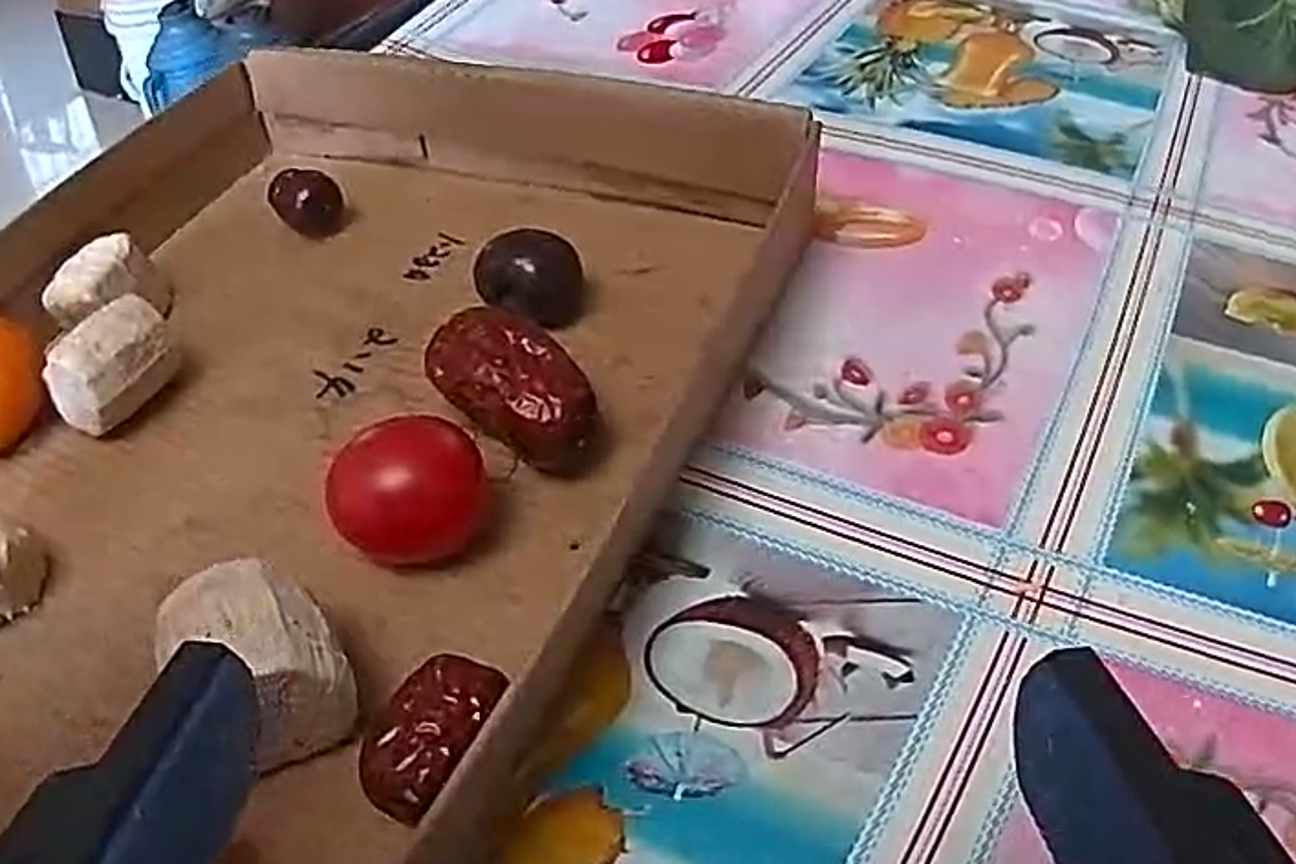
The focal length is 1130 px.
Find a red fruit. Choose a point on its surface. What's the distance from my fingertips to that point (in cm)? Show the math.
Where the fingertips would meet: pixel (643, 660), depth ≈ 12.9 cm
Red fruit: pixel (410, 478), depth ≈ 21.7 cm
Ahead = object depth − fingertip depth = 21.7 − 12.9 = 8.8 cm
Right of the fingertips ≈ -4.5 cm
Down from the fingertips ≈ -1.1 cm
Straight-line distance = √(ahead² + right² + down²) = √(8.8² + (-4.5)² + (-1.1)²) = 9.9 cm
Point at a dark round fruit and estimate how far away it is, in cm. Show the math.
Location: (533, 271)
Edge pixels: (480, 252), (584, 293)
Size in the image = √((584 − 480)² + (293 − 252)²) = 112 px
True size ≈ 2.8 cm
Depth = focal length × true size / size in the image = 1130 × 2.8 / 112 = 28.2 cm
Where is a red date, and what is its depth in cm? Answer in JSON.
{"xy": [502, 370], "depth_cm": 24.0}
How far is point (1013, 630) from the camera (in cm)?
20.8
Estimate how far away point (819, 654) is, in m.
0.209
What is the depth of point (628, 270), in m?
0.305
